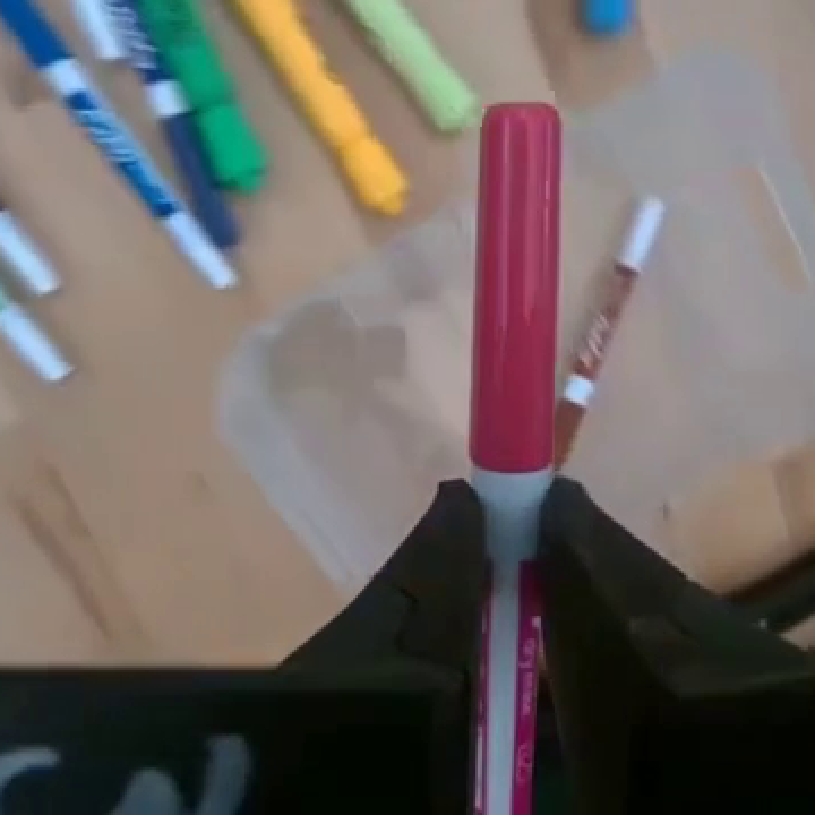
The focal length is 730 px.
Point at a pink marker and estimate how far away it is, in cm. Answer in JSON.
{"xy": [519, 207], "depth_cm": 9.3}
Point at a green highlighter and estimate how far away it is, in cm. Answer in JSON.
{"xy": [247, 177], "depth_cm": 25.8}
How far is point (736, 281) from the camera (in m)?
0.323
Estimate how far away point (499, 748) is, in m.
0.104
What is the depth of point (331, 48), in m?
0.268
